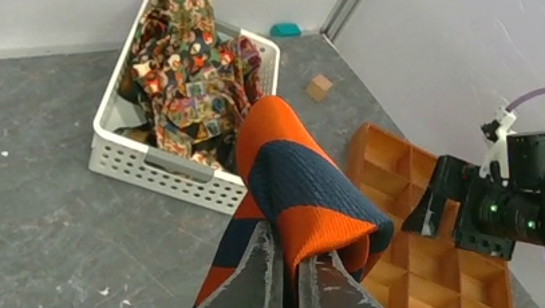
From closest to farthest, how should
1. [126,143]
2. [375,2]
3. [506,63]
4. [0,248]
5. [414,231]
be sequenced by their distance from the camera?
[0,248] < [126,143] < [414,231] < [506,63] < [375,2]

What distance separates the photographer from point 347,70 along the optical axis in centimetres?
107.4

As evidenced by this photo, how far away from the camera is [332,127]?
95.0 centimetres

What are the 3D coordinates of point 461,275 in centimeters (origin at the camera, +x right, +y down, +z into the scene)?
(27.3, 17.5, 82.0)

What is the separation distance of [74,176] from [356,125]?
1.574 ft

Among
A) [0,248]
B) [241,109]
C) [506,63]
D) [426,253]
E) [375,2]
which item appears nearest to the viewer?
[0,248]

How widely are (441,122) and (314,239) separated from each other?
37.12 inches

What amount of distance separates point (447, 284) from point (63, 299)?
496mm

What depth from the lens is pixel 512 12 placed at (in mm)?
878

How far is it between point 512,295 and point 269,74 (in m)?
0.468

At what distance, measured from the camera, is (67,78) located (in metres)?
0.783

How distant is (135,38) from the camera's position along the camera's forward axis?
0.768 m

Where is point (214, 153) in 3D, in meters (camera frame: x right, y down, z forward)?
(-0.069, -0.001, 0.716)

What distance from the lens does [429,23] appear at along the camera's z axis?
99.5 cm

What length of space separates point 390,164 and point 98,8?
496 millimetres

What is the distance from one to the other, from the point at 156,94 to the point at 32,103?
6.05 inches

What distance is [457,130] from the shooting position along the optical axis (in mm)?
988

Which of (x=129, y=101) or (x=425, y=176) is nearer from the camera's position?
(x=129, y=101)

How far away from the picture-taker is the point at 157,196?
0.722 m

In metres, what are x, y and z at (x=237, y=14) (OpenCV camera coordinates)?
(-0.058, -0.237, 0.988)

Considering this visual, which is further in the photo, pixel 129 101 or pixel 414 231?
pixel 129 101

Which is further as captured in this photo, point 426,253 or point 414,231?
point 426,253

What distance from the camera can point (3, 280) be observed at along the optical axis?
58.3 centimetres
